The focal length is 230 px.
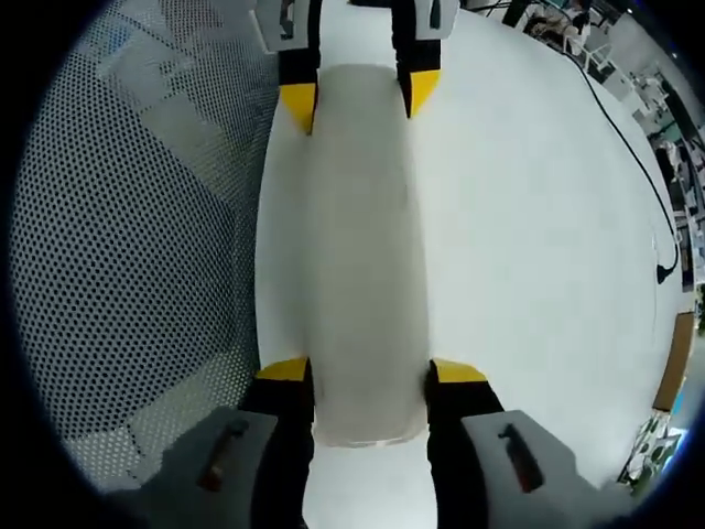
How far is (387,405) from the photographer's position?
3.40 inches

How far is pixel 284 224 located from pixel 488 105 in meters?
0.208

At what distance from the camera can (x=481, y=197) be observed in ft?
0.464

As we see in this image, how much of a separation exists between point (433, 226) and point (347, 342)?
8.6 cm

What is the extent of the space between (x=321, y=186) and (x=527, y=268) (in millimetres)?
145

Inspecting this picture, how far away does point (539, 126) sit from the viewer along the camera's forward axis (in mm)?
161

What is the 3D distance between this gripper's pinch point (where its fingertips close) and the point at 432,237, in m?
0.075

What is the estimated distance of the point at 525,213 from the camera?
141mm

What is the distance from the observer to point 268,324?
12.5 centimetres

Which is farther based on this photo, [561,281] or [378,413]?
[561,281]

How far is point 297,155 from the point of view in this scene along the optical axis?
0.143 meters

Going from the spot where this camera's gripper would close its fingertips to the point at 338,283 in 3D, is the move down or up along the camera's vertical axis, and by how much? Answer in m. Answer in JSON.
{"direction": "up", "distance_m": 0.045}

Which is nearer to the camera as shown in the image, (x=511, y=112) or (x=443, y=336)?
(x=443, y=336)

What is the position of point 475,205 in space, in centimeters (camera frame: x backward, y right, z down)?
(-14.0, 7.5, -3.6)

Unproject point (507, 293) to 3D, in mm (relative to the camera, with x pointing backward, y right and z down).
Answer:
(-131, 95, 23)

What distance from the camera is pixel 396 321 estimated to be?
0.311 ft

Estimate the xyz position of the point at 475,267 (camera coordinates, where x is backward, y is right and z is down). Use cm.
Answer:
(-13.3, 7.0, 0.5)

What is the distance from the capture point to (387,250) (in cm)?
10.0

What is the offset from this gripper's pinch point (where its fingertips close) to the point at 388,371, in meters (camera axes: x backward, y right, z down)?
(0.038, -0.001, -0.008)

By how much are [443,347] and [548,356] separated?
9.6 cm

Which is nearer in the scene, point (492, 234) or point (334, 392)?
point (334, 392)

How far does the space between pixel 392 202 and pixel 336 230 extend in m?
0.030

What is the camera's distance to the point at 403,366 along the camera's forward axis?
9.1 cm

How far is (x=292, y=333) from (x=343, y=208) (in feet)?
0.248

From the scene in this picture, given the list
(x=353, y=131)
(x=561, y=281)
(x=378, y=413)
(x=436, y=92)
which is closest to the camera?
(x=378, y=413)

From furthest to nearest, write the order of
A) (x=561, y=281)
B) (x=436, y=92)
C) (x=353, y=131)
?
(x=436, y=92) > (x=561, y=281) > (x=353, y=131)

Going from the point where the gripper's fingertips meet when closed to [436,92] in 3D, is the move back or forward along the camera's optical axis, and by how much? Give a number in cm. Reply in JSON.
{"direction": "forward", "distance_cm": 3.1}
